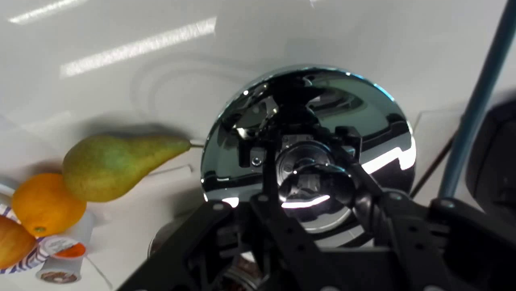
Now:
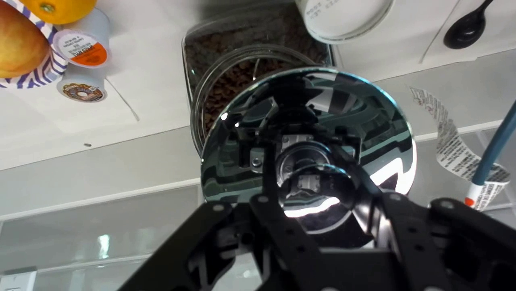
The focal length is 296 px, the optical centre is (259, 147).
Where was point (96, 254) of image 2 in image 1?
out of view
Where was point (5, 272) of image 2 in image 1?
out of view
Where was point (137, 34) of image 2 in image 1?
[118, 224]
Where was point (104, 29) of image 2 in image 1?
[88, 227]
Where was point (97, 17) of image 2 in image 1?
[84, 221]
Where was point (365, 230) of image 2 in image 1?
moved
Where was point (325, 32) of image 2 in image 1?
hidden
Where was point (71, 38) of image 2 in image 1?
[56, 240]
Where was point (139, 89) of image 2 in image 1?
[115, 264]
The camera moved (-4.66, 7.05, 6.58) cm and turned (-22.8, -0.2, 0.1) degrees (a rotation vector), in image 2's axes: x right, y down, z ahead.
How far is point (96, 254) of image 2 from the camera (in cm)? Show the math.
In image 1: out of view, so can't triangulate
Depth by eye ≈ 47.1 cm
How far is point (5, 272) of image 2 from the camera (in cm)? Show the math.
In image 1: out of view, so can't triangulate
Depth by eye ≈ 51.1 cm
